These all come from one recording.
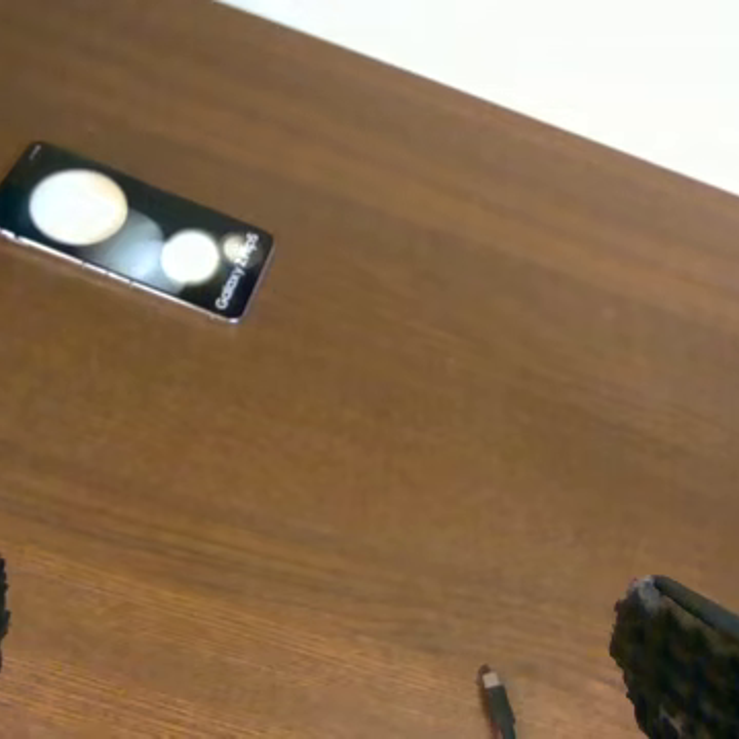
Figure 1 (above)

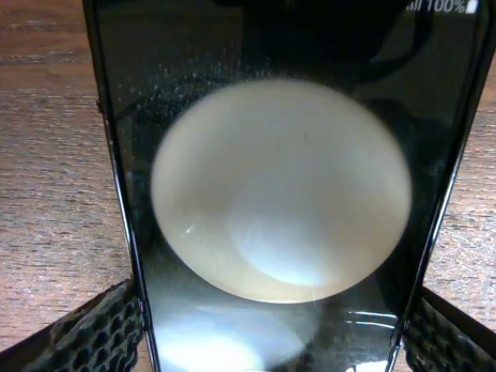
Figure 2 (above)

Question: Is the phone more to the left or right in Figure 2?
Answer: right

